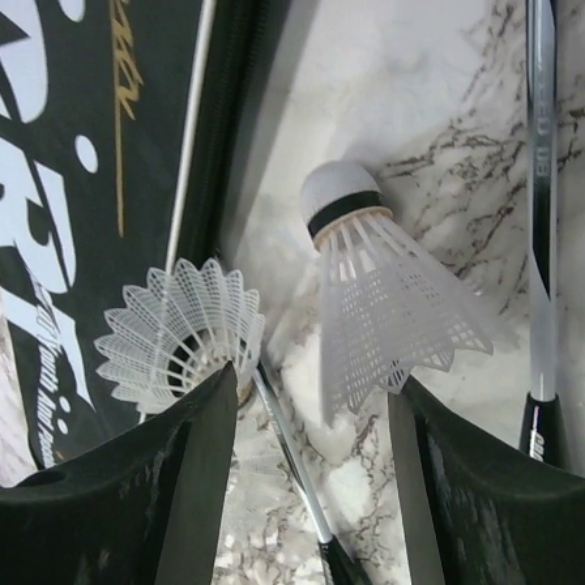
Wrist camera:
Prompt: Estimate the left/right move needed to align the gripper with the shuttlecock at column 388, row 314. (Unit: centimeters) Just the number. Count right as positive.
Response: 2.2

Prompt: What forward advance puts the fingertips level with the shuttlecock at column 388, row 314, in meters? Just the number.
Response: 0.013

